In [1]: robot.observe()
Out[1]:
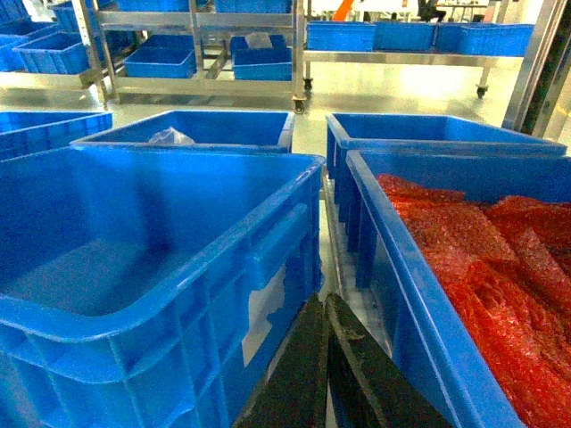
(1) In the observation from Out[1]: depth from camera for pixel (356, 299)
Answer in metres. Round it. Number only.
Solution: 0.49
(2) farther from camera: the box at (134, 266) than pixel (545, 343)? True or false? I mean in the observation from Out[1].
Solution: True
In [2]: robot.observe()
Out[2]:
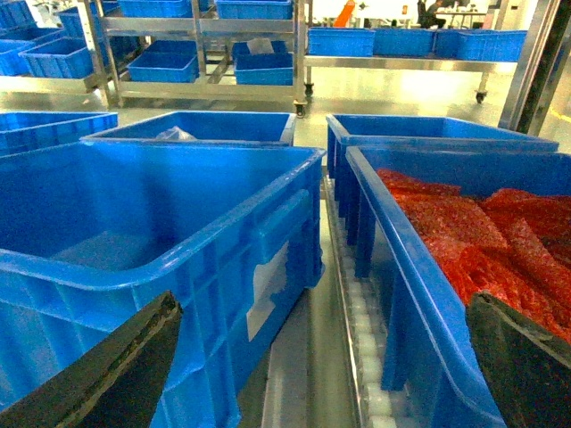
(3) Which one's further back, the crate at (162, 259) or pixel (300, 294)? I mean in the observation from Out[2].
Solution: pixel (300, 294)
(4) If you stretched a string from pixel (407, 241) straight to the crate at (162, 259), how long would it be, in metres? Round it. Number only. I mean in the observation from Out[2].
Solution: 0.16
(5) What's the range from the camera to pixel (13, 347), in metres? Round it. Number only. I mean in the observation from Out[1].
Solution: 0.18
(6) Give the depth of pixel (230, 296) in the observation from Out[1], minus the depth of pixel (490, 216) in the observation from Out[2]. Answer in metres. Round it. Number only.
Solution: -0.26
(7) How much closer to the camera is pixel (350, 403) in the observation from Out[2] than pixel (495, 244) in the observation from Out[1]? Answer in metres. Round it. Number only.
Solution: 0.08
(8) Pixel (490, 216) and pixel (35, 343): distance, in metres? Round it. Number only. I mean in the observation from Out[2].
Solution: 0.52
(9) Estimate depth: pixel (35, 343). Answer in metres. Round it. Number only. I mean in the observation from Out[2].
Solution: 0.22
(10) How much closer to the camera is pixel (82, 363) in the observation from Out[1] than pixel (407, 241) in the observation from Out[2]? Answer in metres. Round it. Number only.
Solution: 0.08
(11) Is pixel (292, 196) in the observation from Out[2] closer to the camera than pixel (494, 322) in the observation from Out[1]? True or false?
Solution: False
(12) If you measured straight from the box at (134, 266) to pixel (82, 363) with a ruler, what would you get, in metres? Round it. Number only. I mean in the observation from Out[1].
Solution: 0.38
